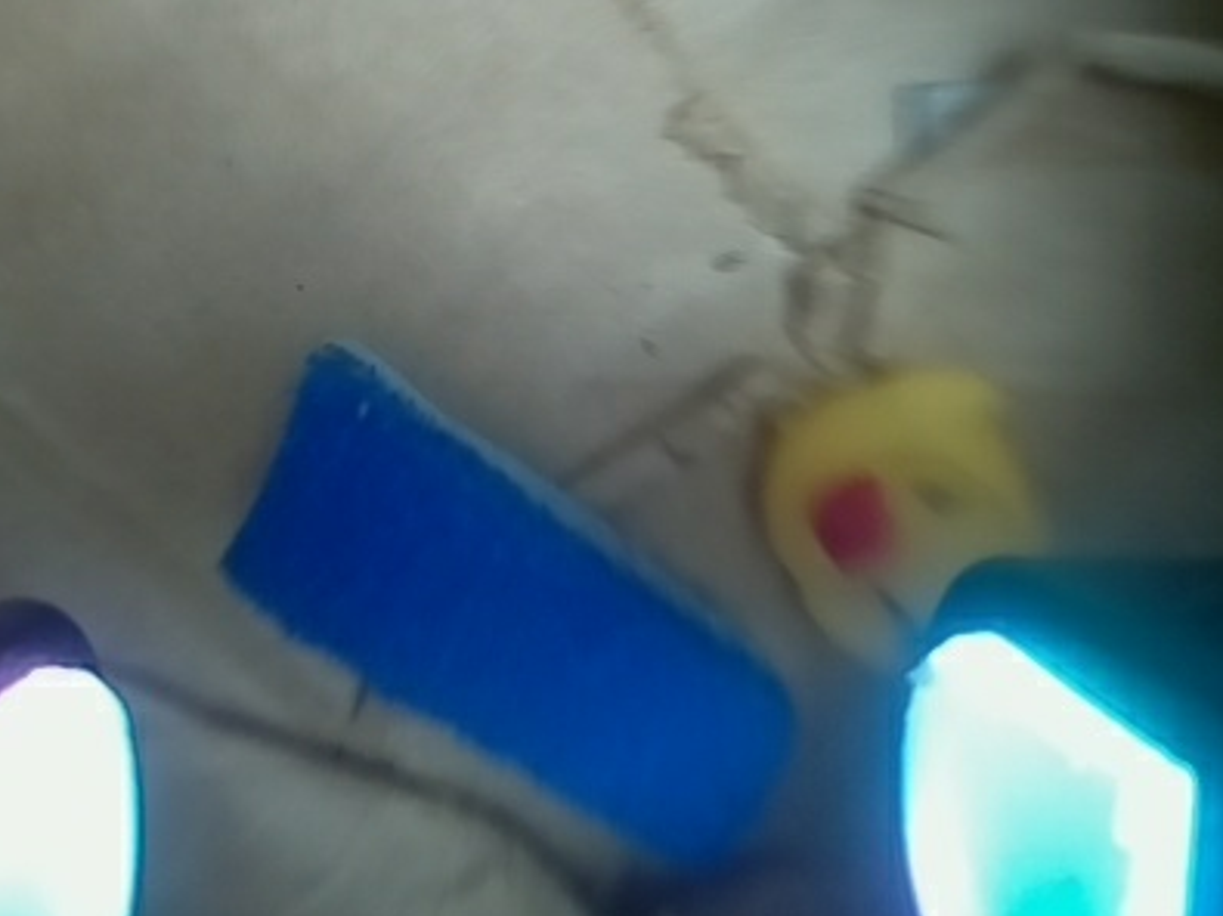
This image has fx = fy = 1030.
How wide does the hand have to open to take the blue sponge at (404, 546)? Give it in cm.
About 2.8 centimetres.
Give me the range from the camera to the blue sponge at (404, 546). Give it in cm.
About 11.1 centimetres.
